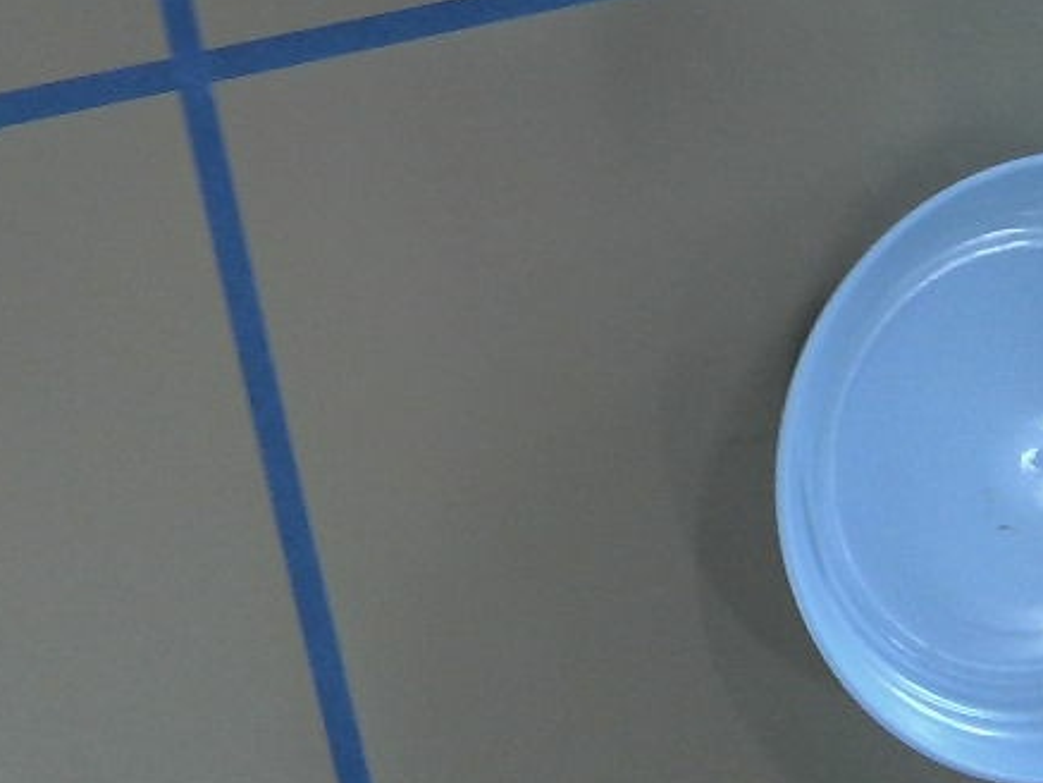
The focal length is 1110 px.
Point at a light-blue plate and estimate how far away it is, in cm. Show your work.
Location: (1013, 461)
Endpoints: (990, 168), (990, 779)
Size in the image = 779 - 168 = 611 px
Real size ≈ 18.6 cm
Depth = focal length · real size / size in the image = 1110 · 18.6 / 611 = 33.8 cm
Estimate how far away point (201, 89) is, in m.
0.331
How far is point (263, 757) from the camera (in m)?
0.339
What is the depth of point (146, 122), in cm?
32.9
